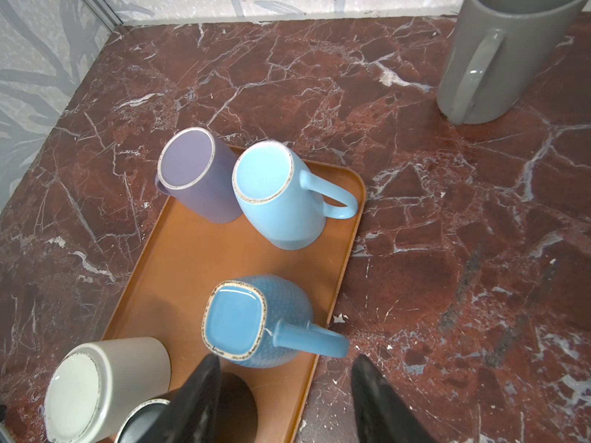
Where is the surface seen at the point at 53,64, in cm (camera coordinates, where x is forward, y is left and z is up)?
(55.0, 56.3, 34.3)

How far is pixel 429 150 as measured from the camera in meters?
0.294

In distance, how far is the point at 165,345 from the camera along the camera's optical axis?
30.0 cm

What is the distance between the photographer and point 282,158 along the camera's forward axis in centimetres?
21.3

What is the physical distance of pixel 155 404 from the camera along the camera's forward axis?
0.183m

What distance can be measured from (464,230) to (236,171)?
0.231 meters

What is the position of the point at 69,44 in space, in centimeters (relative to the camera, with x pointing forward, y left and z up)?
(56.8, 53.9, 39.7)

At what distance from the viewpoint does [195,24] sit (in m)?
0.500

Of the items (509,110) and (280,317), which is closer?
(280,317)

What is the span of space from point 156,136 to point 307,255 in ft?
1.125

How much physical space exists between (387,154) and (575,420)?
261 mm

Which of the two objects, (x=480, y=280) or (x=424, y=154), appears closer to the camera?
(x=480, y=280)

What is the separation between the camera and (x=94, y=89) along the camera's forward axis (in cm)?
53.1

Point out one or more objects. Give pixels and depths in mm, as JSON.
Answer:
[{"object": "dotted blue mug", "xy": [257, 320], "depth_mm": 176}]

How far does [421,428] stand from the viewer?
2.45 inches

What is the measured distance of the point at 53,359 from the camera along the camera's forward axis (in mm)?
341

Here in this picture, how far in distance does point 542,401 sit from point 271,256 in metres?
0.260

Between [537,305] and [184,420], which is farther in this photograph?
[537,305]
